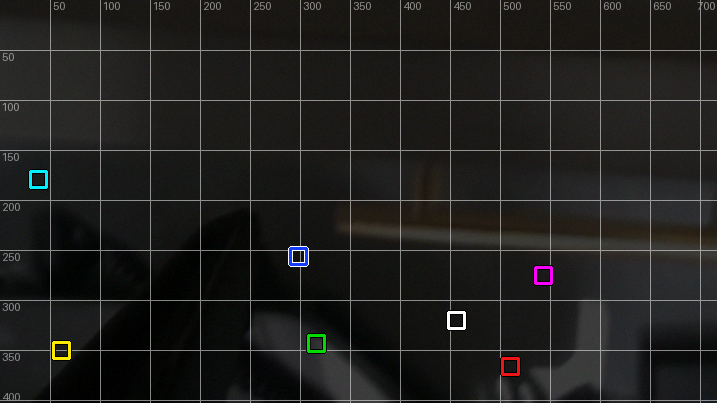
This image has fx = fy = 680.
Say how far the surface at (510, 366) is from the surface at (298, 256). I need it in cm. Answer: Roughly 25.9 cm
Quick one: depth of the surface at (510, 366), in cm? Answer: Roughly 72.7 cm
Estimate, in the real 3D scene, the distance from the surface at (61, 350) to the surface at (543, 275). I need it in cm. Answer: Roughly 44.6 cm
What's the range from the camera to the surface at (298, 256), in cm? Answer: Roughly 73.8 cm
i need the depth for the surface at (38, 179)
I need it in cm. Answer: Roughly 75.8 cm
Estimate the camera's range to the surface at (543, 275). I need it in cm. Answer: Roughly 69.9 cm
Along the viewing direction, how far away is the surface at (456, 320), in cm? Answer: Roughly 72.6 cm
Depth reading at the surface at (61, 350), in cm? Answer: Roughly 48.8 cm
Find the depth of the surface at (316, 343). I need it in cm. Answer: Roughly 45.5 cm
